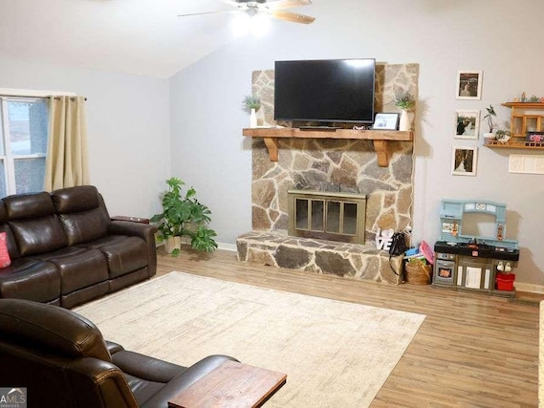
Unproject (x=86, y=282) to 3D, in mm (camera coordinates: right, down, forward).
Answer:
(-1722, 728, 4885)

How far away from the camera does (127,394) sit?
6.16 ft

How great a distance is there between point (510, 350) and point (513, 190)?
198cm

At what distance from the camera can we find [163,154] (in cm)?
721

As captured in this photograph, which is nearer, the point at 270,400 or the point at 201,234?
the point at 270,400

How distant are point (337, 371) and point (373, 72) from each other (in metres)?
3.33

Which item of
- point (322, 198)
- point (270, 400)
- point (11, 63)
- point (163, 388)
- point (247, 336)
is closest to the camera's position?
point (163, 388)

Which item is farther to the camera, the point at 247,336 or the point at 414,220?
the point at 414,220

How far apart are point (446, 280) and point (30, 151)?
456 centimetres

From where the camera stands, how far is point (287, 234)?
6613 mm

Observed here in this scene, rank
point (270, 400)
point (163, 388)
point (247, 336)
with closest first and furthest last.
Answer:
1. point (163, 388)
2. point (270, 400)
3. point (247, 336)

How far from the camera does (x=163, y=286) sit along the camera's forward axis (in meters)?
5.46

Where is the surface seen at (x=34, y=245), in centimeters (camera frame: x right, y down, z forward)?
(-226, 39, 501)

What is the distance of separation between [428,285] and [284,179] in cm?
216

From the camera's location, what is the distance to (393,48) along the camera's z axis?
576 centimetres

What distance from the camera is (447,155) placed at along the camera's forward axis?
567cm

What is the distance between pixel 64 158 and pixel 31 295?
1841mm

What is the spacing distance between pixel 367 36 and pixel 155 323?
3804mm

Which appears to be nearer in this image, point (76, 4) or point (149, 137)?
point (76, 4)

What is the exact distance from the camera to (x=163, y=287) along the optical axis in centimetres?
543

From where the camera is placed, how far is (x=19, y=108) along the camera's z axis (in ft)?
17.7

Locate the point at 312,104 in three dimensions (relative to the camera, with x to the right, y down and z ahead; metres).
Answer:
(0.46, -1.15, 6.08)

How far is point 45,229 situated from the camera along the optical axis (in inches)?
203
